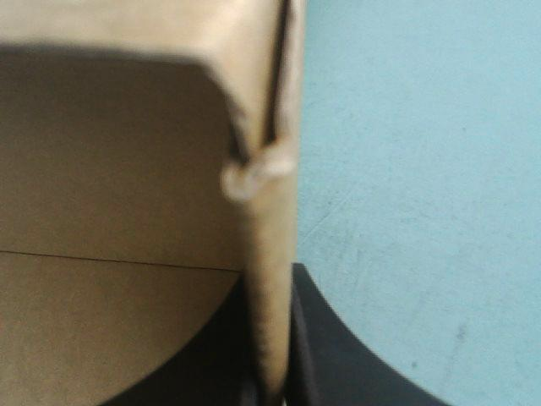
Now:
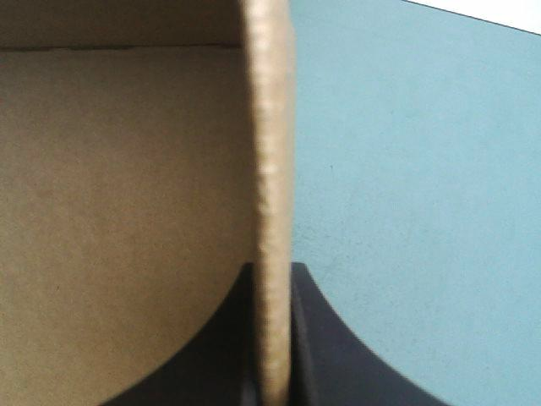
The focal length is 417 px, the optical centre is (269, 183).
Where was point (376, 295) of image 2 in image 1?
[522, 307]
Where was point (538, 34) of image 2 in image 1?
out of view
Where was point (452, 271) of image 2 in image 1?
out of view
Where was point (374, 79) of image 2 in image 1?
[523, 32]
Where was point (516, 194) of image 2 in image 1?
out of view
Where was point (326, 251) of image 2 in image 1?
[455, 239]
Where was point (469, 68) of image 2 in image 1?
out of view
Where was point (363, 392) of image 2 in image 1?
on the gripper
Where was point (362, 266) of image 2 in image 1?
[503, 265]
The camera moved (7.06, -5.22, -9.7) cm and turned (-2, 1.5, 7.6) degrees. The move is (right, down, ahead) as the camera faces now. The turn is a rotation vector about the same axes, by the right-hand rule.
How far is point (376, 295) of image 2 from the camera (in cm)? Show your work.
Same point in image 1: (522, 307)
Lens distortion: small
With the camera's turn undone = (522, 307) rotated by (2, -1.5, -7.6) degrees = (518, 257)
Disparity in x = 518 - 376 = 142 px
Pixels from centre = 518 - 269 = 249 px
Depth = (focal length · move right - pixels from centre · move ahead) / disparity = (417 · 7.06 - 249 · (-9.7)) / 142 = (2944.02 - (-2415.3)) / 142 = 5359.32 / 142 = 37.7 cm
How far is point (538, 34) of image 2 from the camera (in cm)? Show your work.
Same point in image 1: out of view, so can't triangulate
Estimated depth ≈ 46.5 cm
